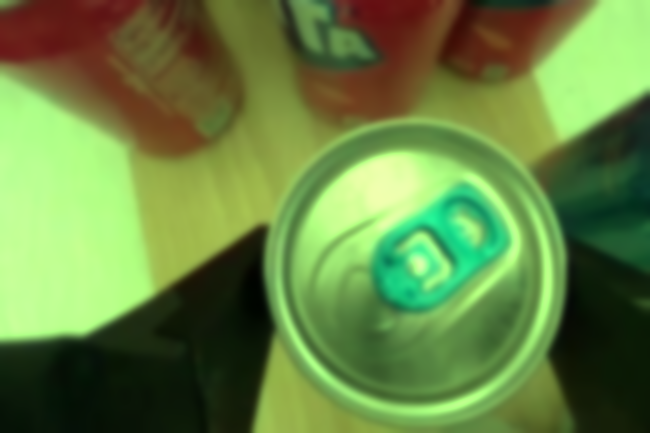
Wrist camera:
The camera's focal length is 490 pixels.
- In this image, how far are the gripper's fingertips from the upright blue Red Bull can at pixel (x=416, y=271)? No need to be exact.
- 3 cm.
